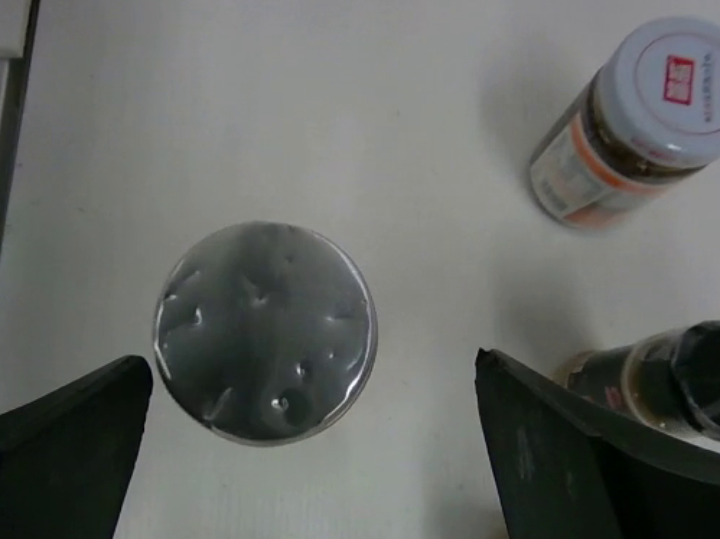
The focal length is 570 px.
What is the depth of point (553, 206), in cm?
29.5
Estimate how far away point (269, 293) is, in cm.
14.3
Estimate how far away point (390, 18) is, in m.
0.331
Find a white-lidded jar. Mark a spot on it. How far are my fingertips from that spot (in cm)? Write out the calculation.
Where the fingertips would meet: at (311, 366), depth ≈ 14.9 cm
White-lidded jar: at (677, 100), depth ≈ 21.8 cm
Forward = object depth - fingertip depth = 21.8 - 14.9 = 6.9 cm
Right of the fingertips ≈ 13.9 cm
Down from the fingertips ≈ -9.4 cm
Distance = √(forward² + right² + down²) = √(6.9² + 13.9² + (-9.4)²) = 18.1 cm
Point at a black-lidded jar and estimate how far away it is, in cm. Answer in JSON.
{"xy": [709, 378], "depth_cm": 18.6}
